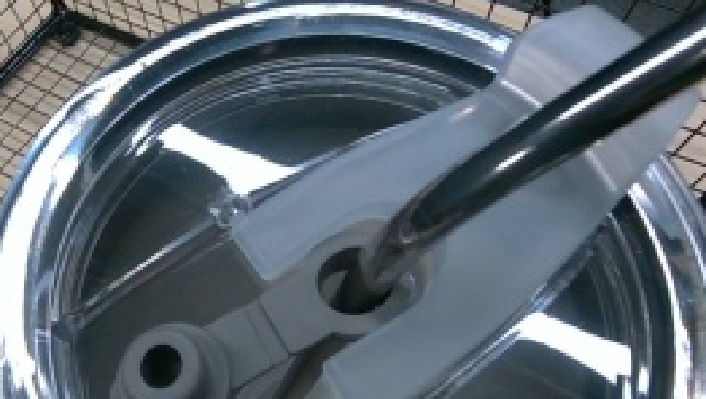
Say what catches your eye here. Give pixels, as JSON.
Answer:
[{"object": "clear lid", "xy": [365, 300]}, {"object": "dark straw", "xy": [623, 84]}]

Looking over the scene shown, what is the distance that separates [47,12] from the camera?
12.77 inches

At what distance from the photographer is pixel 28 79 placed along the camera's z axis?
296 millimetres

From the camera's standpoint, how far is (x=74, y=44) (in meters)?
0.310

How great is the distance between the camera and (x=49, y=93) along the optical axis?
0.293 meters

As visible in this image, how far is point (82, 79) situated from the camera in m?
0.299

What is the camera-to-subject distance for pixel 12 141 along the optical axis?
0.907ft
